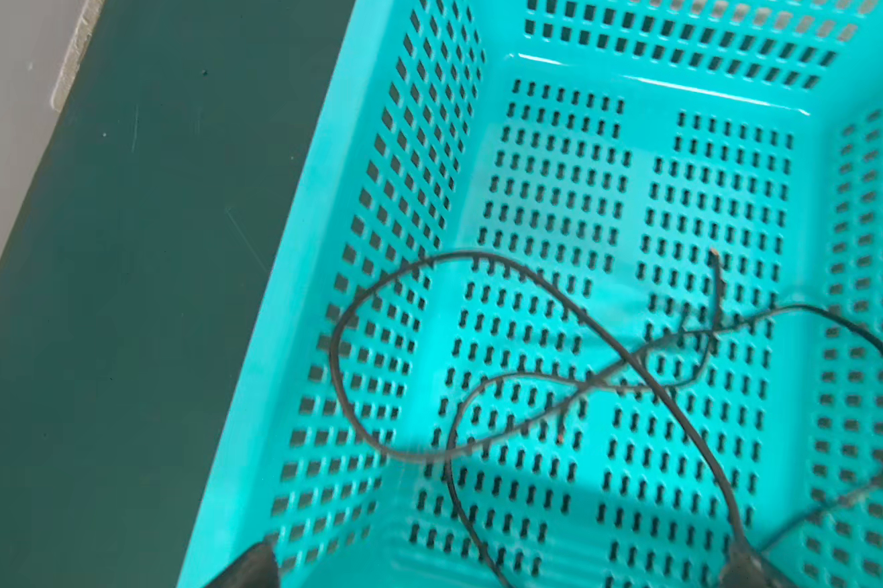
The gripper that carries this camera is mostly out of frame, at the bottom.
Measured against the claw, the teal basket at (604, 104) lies right.
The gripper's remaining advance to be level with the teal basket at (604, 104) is 0.23 meters.
